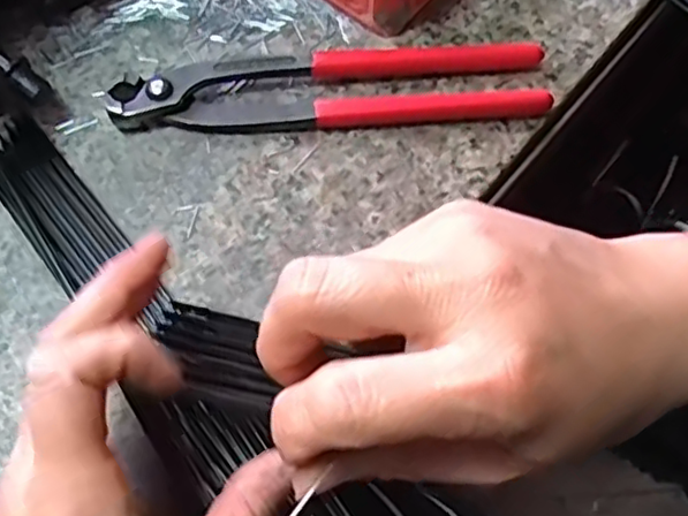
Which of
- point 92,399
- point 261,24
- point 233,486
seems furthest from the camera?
point 261,24

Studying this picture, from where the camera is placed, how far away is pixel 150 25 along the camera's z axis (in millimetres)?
348

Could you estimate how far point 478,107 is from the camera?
1.064 feet

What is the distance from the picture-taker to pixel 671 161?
0.951 m

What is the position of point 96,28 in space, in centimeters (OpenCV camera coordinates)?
(-12.1, -11.2, 34.7)

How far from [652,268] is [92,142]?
0.242 m

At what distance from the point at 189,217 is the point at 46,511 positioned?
0.497 feet

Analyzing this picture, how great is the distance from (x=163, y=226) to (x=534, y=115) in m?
0.173

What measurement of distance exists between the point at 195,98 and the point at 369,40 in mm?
88

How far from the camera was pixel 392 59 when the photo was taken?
1.087 ft

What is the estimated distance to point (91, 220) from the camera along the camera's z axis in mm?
308

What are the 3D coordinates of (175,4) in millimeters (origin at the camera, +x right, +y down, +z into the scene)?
(-83, -125, 351)

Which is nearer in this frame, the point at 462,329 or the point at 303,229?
the point at 462,329

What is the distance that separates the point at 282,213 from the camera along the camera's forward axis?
310 mm

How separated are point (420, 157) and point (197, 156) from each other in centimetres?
10.0

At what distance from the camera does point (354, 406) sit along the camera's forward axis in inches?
6.21

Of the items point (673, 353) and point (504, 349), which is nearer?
point (504, 349)

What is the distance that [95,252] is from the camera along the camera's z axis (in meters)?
0.301

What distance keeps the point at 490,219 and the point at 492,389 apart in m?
0.050

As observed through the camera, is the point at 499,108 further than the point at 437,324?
Yes

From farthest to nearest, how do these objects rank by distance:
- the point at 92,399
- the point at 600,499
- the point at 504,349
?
the point at 600,499 > the point at 92,399 > the point at 504,349

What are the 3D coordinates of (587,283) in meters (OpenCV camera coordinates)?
(0.063, 0.007, 0.185)

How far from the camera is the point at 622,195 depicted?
94.3cm
